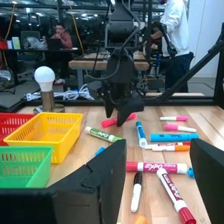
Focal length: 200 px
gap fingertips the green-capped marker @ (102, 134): 0.410 meters
